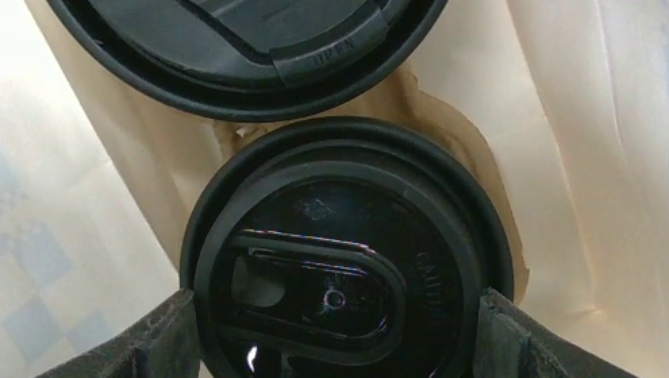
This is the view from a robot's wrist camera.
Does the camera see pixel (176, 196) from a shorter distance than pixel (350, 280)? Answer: No
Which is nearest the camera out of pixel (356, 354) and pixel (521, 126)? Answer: Pixel (356, 354)
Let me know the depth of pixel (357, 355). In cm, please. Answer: About 13.6 cm
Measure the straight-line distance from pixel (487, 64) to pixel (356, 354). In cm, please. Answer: About 13.4 cm
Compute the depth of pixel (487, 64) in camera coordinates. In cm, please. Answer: About 22.4 cm
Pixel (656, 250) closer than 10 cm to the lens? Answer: No
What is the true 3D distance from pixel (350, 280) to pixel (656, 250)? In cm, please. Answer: About 16.8 cm
